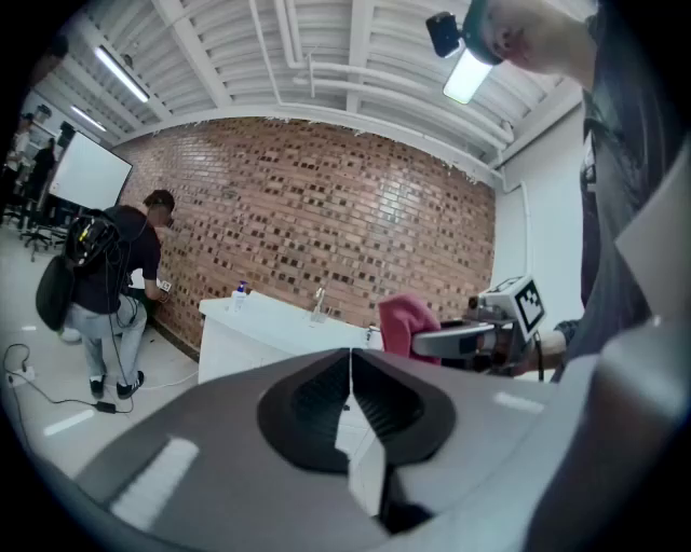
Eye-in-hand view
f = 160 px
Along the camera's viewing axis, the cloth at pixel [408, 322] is 7.1in out.
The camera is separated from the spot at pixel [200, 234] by 43.8in.
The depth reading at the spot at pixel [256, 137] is 46.9in.
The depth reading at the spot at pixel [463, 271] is 47.3in.
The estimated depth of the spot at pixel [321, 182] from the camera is 46.7in.
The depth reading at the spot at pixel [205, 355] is 24.1in.
